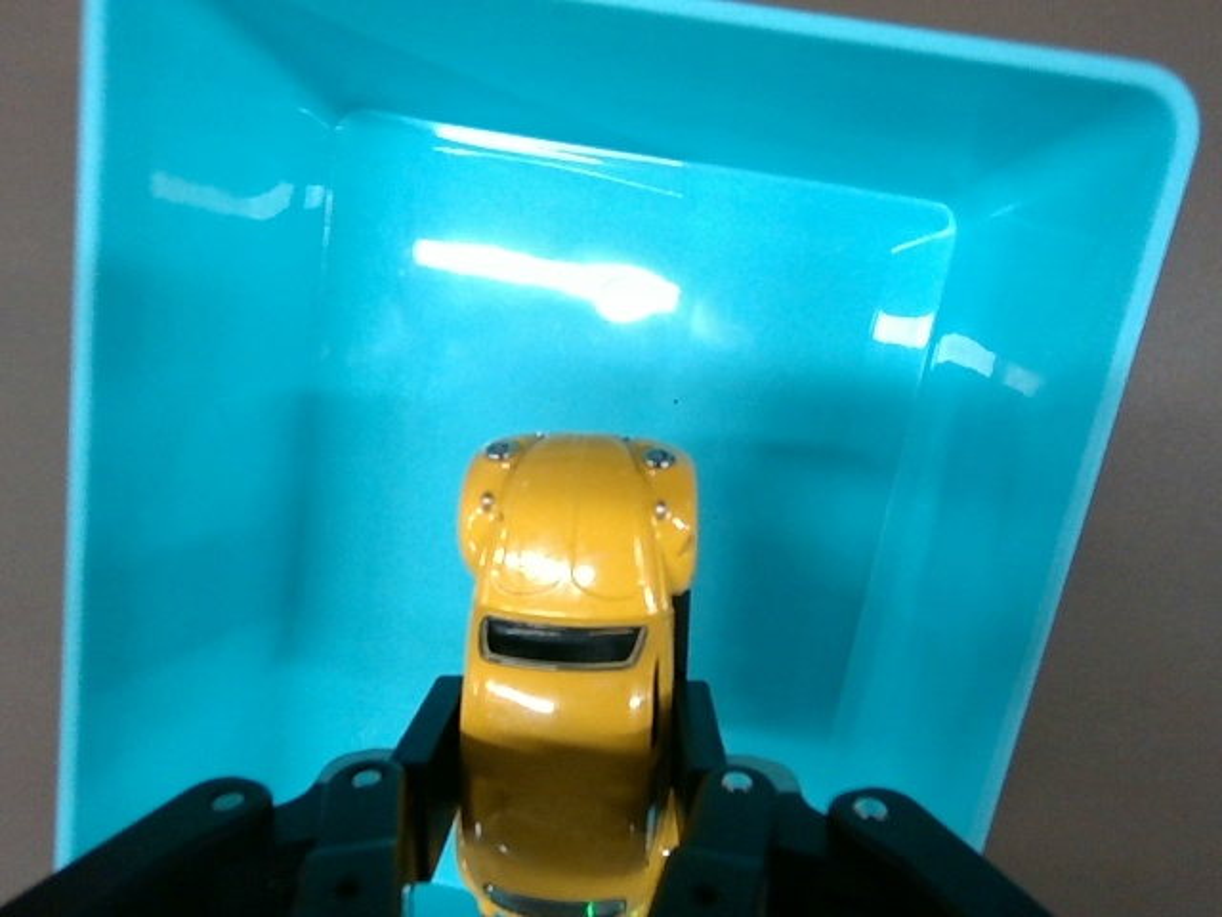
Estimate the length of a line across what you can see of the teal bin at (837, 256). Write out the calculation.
Real span: about 24.4 cm
Edges: (73, 430), (1108, 430)
Span in the image = 1108 - 73 = 1035 px
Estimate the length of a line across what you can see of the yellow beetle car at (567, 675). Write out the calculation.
Real span: about 3.9 cm
Edges: (467, 675), (675, 676)
Span in the image = sqrt((675 - 467)^2 + (676 - 675)^2) = 208 px
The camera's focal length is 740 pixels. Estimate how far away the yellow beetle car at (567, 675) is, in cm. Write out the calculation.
Depth = focal length * real span / span in the image = 740 * 3.9 / 208 = 13.9 cm
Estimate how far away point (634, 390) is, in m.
0.269
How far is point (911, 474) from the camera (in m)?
0.258
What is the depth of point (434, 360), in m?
0.272
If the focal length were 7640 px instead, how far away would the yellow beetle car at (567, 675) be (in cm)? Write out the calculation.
Depth = focal length * real span / span in the image = 7640 * 3.9 / 208 = 143.2 cm
